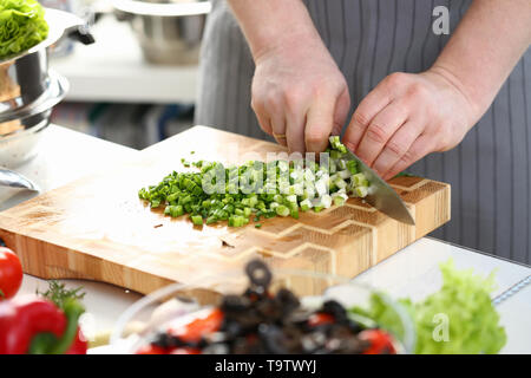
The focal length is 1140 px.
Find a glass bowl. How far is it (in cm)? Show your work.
Location: (235, 284)
Edges: (122, 314), (400, 305)
Size in the image = √((400 − 122)² + (314 − 305)²) = 278 px
Physical size ≈ 19.9 cm
Distance = focal length × physical size / size in the image = 1140 × 19.9 / 278 = 81.6 cm
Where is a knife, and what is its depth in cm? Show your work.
Location: (382, 194)
Edges: (346, 147), (412, 225)
Size in the image = √((412 − 346)² + (225 − 147)²) = 102 px
Physical size ≈ 10.3 cm
Distance = focal length × physical size / size in the image = 1140 × 10.3 / 102 = 115.1 cm
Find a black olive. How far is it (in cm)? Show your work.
Location: (259, 274)
Edges: (251, 261), (266, 291)
Size in the image = √((266 − 251)² + (291 − 261)²) = 34 px
Physical size ≈ 2.3 cm
Distance = focal length × physical size / size in the image = 1140 × 2.3 / 34 = 77.1 cm
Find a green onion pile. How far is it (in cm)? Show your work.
Location: (259, 188)
Edges: (141, 197), (365, 176)
Size in the image = √((365 − 141)² + (197 − 176)²) = 225 px
Physical size ≈ 23.6 cm
Distance = focal length × physical size / size in the image = 1140 × 23.6 / 225 = 119.6 cm
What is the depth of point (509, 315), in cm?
99.3
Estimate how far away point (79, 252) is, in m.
1.08
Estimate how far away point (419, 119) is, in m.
1.21
